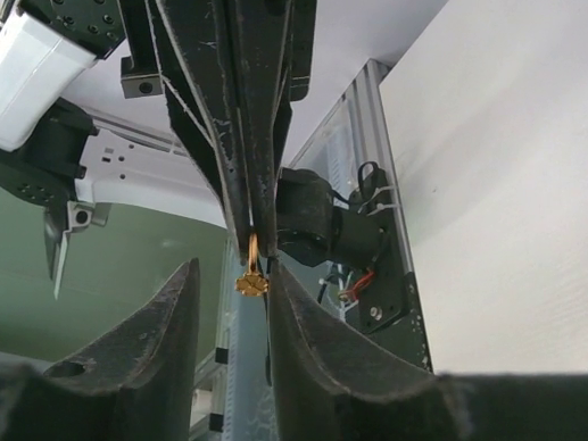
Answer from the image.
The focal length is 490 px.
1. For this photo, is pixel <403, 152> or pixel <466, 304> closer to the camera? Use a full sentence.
Measured from the camera, the closer of pixel <403, 152> and pixel <466, 304> is pixel <466, 304>.
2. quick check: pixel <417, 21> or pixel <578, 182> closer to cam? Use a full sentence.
Between pixel <578, 182> and pixel <417, 21>, the nearer to the camera turns out to be pixel <578, 182>.
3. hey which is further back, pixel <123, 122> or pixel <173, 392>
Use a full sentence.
Of pixel <123, 122> and pixel <173, 392>, the one with the larger depth is pixel <123, 122>.
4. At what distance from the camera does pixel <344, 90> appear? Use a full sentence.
The camera sees pixel <344, 90> at a depth of 792 millimetres.
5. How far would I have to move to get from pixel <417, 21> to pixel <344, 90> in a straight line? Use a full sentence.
The direct distance between pixel <417, 21> and pixel <344, 90> works out to 150 millimetres.
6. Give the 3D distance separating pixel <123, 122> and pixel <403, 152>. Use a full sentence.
A string stretched from pixel <123, 122> to pixel <403, 152> would measure 456 millimetres.
